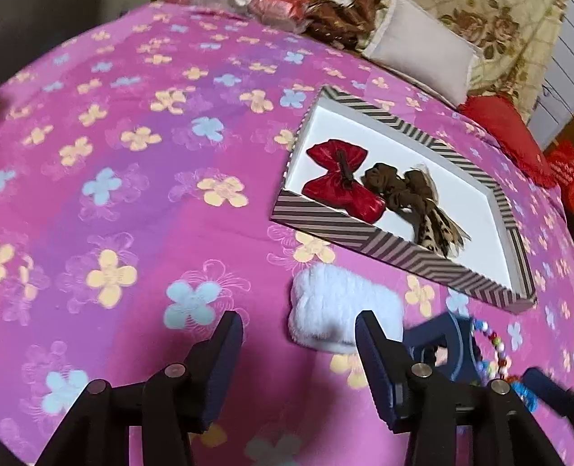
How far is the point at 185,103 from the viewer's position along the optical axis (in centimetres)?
29.2

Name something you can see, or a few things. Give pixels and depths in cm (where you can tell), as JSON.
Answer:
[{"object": "white pillow", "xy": [422, 47], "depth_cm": 71.0}, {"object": "striped tray", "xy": [347, 230], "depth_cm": 21.2}, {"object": "brown leopard-print scrunchie", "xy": [417, 200], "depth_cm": 25.3}, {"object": "red bow", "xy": [340, 180], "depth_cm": 25.4}, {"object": "fluffy white scrunchie", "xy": [336, 313], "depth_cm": 15.4}, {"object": "multicoloured bead string", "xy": [492, 349]}]

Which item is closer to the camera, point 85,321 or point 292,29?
point 85,321

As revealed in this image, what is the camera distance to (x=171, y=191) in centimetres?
21.7

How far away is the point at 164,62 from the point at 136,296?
37.2cm

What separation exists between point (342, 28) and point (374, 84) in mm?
364

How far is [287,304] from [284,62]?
44.1 centimetres

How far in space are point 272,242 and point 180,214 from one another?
7.6 cm

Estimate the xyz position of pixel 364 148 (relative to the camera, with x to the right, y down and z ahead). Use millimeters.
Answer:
(97, -108, 329)

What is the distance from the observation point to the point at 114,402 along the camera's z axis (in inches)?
2.40

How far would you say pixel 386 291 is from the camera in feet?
0.58

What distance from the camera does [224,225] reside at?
213 millimetres

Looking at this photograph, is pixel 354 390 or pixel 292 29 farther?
pixel 292 29

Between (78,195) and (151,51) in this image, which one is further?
(151,51)

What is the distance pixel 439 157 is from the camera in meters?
0.36

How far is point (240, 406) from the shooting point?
14.2 cm

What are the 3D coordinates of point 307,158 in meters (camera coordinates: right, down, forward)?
(0.021, -0.078, 0.282)

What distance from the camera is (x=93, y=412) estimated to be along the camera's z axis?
0.05 metres
